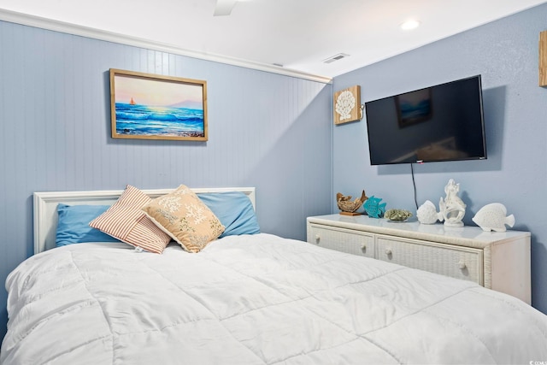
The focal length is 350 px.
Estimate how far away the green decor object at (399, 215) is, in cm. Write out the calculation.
Opposite edges: (384, 214), (411, 216)
True span ≈ 22.4 cm
Apparent span = sqrt((411 - 384)^2 + (216 - 214)^2) = 27 px
Distance = focal length * true span / apparent span = 350 * 22.4 / 27 = 290.4 cm
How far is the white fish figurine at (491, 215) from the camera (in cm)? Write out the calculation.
Opposite edges: (471, 218), (515, 218)
True span ≈ 27.5 cm
Apparent span = 515 - 471 = 44 px
Distance = focal length * true span / apparent span = 350 * 27.5 / 44 = 218.8 cm
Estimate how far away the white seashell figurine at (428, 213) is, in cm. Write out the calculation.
Opposite edges: (427, 200), (427, 224)
True span ≈ 18.6 cm
Apparent span = 224 - 200 = 24 px
Distance = focal length * true span / apparent span = 350 * 18.6 / 24 = 271.3 cm
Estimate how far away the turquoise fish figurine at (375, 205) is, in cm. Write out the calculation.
Opposite edges: (362, 206), (385, 206)
True span ≈ 20.5 cm
Apparent span = 385 - 362 = 23 px
Distance = focal length * true span / apparent span = 350 * 20.5 / 23 = 312.0 cm
